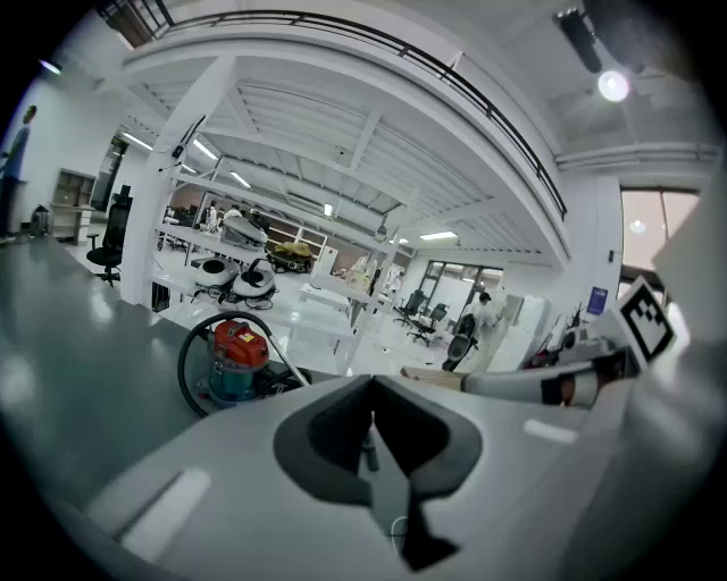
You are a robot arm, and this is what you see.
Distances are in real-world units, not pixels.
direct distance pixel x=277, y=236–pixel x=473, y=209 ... 5.53 meters
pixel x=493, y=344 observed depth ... 2.82 meters
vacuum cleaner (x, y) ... x=235, y=356
